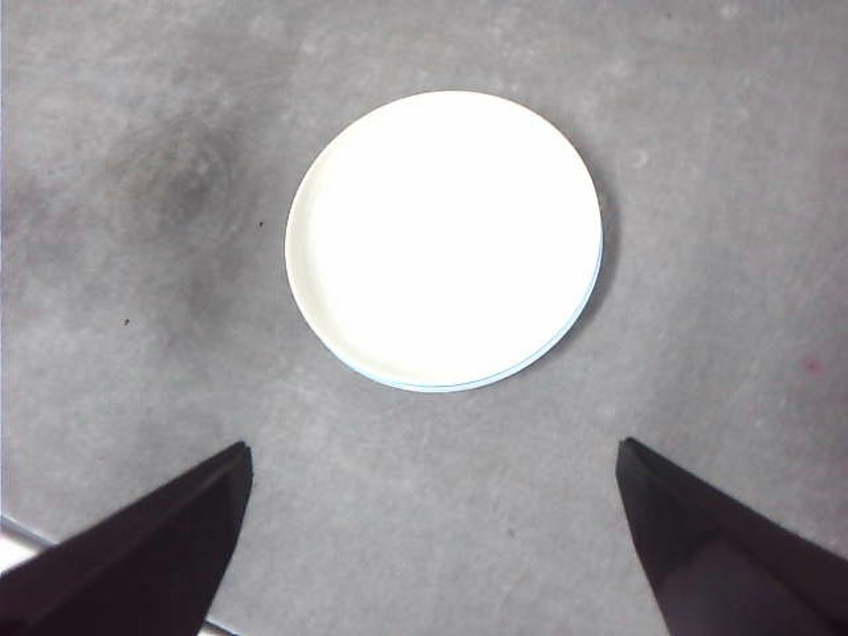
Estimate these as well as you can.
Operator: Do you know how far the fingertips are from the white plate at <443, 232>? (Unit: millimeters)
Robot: ~304 mm.
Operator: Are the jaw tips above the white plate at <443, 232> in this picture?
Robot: No.
